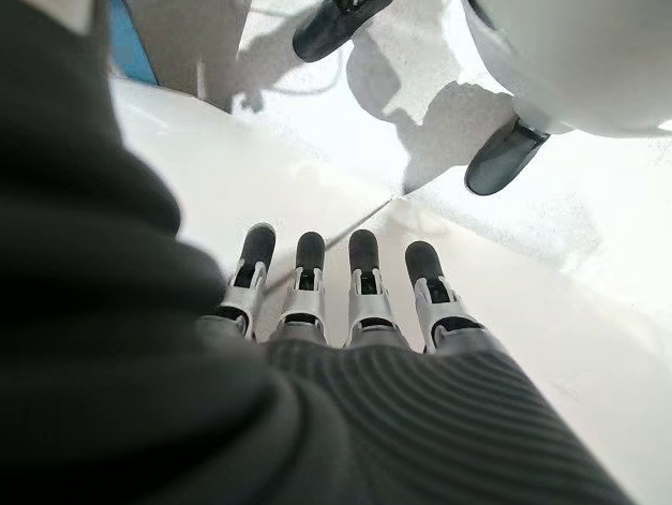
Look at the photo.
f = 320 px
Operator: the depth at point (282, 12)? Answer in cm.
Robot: around 54.9 centimeters
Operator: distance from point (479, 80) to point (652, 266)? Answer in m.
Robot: around 0.365 meters
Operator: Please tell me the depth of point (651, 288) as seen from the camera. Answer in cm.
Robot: around 48.9 centimeters
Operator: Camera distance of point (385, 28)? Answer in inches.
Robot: around 20.3 inches
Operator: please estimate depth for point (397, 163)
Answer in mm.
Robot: around 552 millimeters
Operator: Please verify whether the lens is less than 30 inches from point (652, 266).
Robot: yes
